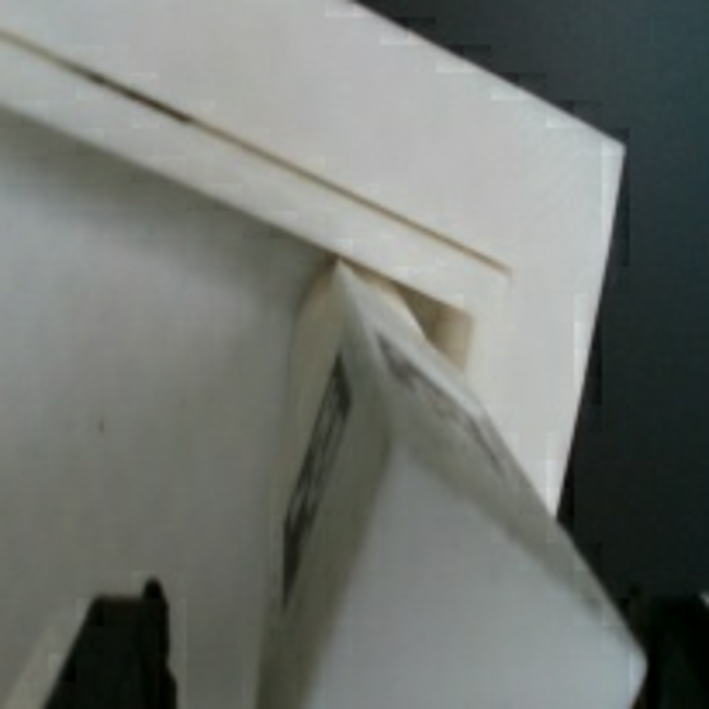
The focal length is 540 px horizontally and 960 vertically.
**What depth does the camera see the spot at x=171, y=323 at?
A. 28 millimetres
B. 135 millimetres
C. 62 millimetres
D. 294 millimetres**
B

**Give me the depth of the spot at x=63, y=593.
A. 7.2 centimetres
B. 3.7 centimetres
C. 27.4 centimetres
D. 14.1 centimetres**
D

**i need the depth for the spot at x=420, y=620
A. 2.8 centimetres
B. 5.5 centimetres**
B

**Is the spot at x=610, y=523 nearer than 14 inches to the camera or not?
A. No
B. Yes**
B

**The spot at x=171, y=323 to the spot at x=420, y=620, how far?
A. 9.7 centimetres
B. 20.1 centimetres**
A

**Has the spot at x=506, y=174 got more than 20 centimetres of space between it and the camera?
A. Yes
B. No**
B

